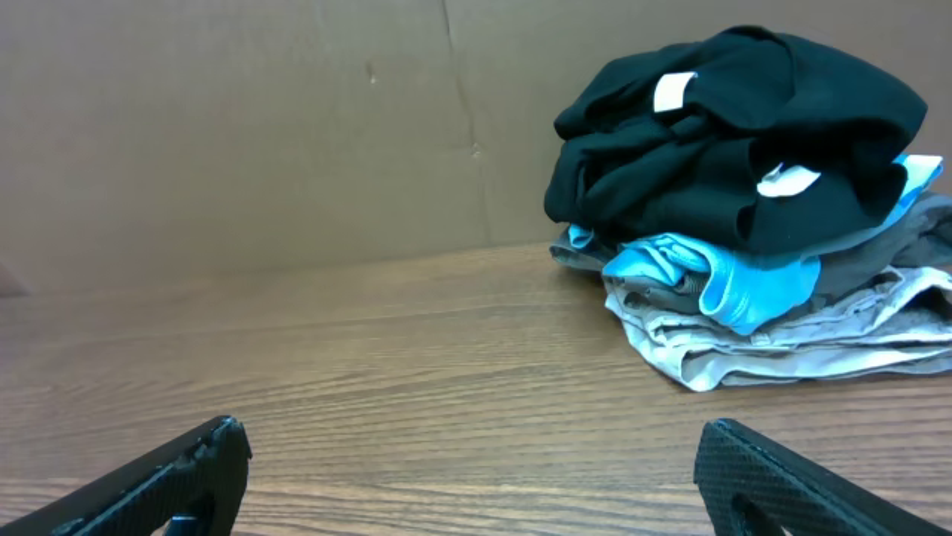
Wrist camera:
Compute the depth of the black garment seen at (x=792, y=103) in camera coordinates. Use cm.
31.6 cm

The black garment seen at (x=792, y=103) is the target. How far do I shift sideways and vertically to align? Use cm.
Right: 21.0 cm, up: 3.7 cm

how much further does the gripper need to advance to be level with the cloth seen at (x=881, y=332)
Use cm.
20.3 cm

